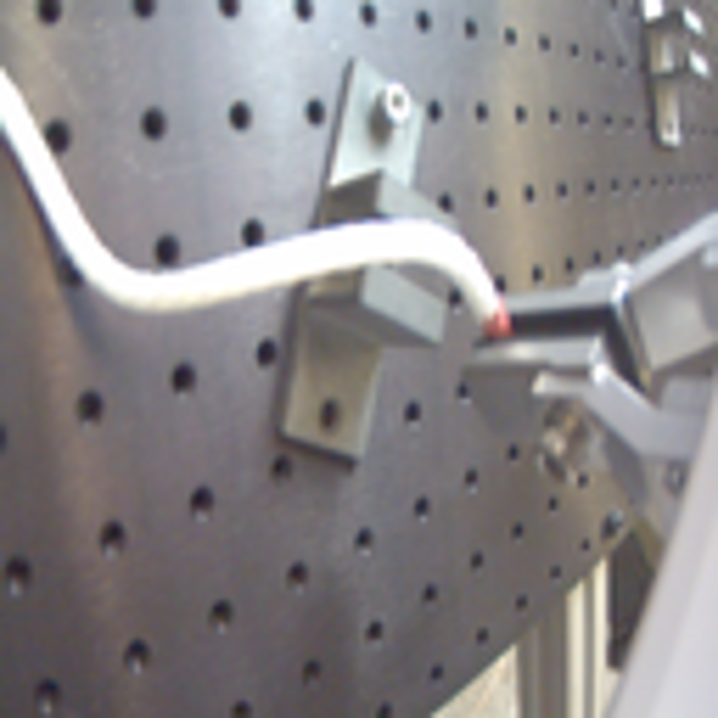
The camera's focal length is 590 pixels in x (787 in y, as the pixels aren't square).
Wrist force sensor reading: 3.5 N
Is the spot at (356, 530) in front of the grey clip at (384, 300), as seen from the camera?

no

Camera distance of the spot at (631, 597) in cm?

106.9 cm

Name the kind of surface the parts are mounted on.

A perforated metal plate

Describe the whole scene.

A white cable with a reddish tip runs from the left side of the view, across a grey block-like fixture, to the gripper's jaws on the right. The fixture is mounted on a metal plate covered in rows of holes, and another metal part is visible near the top right corner.

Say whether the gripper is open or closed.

Closed, or nearly so

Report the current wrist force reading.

3.5 N

